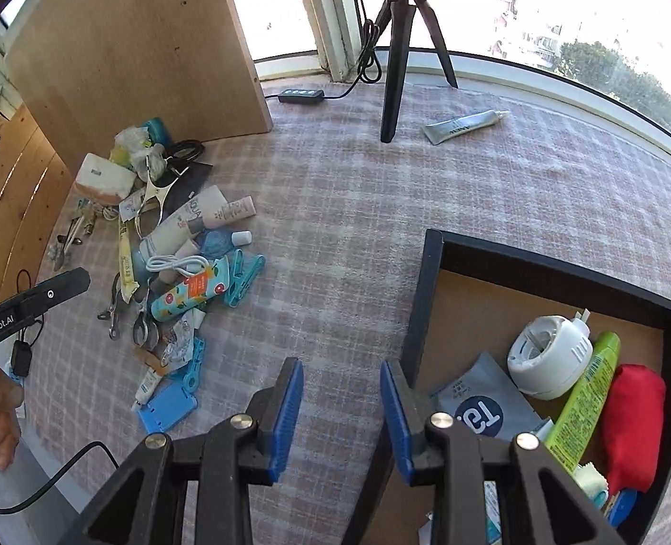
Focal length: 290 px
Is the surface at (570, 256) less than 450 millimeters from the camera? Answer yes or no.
Yes
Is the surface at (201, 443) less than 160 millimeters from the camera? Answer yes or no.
Yes
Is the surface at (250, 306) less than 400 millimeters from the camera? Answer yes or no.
Yes
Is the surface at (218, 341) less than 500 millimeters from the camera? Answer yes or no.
Yes
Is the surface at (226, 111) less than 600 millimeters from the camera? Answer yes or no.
Yes
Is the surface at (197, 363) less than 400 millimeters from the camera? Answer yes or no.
Yes
